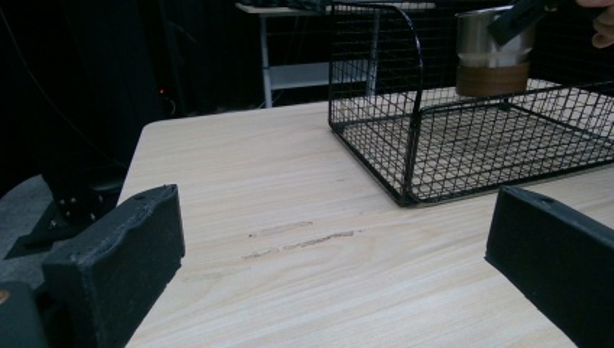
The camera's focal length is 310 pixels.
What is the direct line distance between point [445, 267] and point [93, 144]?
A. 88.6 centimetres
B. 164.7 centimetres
B
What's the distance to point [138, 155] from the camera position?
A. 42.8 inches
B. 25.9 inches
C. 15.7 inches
C
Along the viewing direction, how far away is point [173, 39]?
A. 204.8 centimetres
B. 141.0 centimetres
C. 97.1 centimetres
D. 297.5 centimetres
B
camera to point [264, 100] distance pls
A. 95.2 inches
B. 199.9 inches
A
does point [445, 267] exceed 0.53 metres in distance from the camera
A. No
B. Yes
A
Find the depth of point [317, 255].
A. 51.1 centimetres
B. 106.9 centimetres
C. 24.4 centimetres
C
